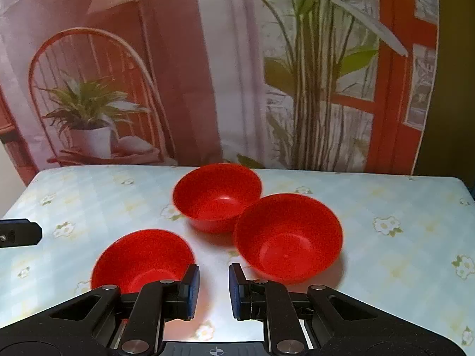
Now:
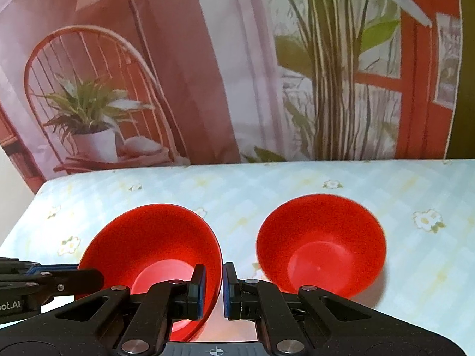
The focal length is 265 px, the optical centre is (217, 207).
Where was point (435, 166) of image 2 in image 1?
[402, 181]
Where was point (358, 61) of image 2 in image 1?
[336, 84]
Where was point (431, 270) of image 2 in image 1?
[386, 266]
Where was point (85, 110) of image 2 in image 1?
[85, 107]
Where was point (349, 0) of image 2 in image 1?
[333, 29]
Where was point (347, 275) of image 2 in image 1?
[309, 265]
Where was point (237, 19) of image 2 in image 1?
[232, 39]
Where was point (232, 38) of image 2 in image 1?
[227, 56]
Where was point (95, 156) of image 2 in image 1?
[89, 151]
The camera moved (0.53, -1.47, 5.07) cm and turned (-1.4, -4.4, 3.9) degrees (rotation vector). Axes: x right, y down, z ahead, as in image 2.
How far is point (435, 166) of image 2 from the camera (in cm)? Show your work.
Same point in image 1: (402, 181)
Lens distortion: too large to triangulate
Depth ≈ 31.0 cm
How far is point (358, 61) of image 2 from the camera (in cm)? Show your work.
Same point in image 1: (336, 84)
Lens distortion: too large to triangulate
Depth ≈ 29.5 cm
